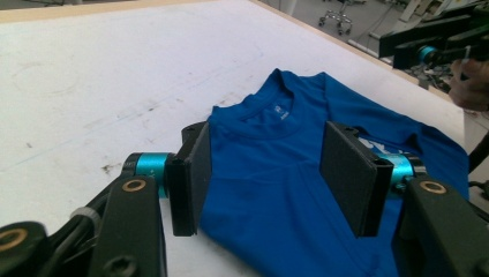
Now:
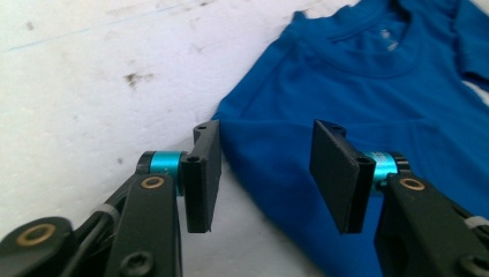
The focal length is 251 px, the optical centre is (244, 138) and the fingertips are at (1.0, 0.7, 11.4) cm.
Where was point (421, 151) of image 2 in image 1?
[309, 182]
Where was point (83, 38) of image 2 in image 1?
[68, 147]
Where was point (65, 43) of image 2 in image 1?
[56, 152]
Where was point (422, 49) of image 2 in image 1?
[305, 114]
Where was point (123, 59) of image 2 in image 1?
[99, 156]
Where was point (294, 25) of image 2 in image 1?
[213, 115]
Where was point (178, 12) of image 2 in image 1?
[133, 118]
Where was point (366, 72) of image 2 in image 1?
[267, 136]
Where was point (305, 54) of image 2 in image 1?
[223, 133]
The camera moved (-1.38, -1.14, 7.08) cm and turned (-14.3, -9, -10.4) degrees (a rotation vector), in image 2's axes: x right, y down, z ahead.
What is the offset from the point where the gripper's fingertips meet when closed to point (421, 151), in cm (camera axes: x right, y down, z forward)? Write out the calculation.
Same point in image 1: (309, 182)
Lens distortion: small
With the camera's turn undone = (309, 182) rotated by (14.3, 9, 10.4) degrees = (348, 135)
Shift in x = 348 - 421 = -73 px
Pixels from centre = 348 - 244 = 104 px
Depth = (focal length * move right - pixels from centre * move ahead) / shift = (251 * (-1.38) - 104 * 7.08) / (-73) = (-346.38 - 736.32) / (-73) = -1082.7 / (-73) = 14.8 cm
Right of the camera = (x - centre x) * depth / focal length = (421 - 244) * 14.8 / 251 = 10.4 cm
Down from the camera = (y - centre y) * depth / focal length = (151 - 138) * 14.8 / 251 = 0.8 cm
From the fingertips = (right, down, depth) - fingertips = (10.4, 0.8, 14.8) - (1.0, 0.7, 11.4) = (9.4, 0.1, 3.4) cm
Between the fingers? no
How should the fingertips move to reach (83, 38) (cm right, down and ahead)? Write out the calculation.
Same point in image 1: (68, 147)
Lens distortion: small
With the camera's turn undone = (68, 147) rotated by (14.3, 9, 10.4) degrees = (123, 59)
Shift in x = 123 - 83 = 40 px
Pixels from centre = 123 - 244 = -121 px
Depth = (focal length * move right - pixels from centre * move ahead) / shift = (251 * (-1.38) - (-121) * 7.08) / 40 = (-346.38 - (-856.68)) / 40 = 510.3 / 40 = 12.8 cm
Right of the camera = (x - centre x) * depth / focal length = (83 - 244) * 12.8 / 251 = -8.2 cm
Down from the camera = (y - centre y) * depth / focal length = (38 - 138) * 12.8 / 251 = -5.1 cm
From the fingertips = (right, down, depth) - fingertips = (-8.2, -5.1, 12.8) - (1.0, 0.7, 11.4) = (-9.2, -5.8, 1.4) cm
Between the fingers? no
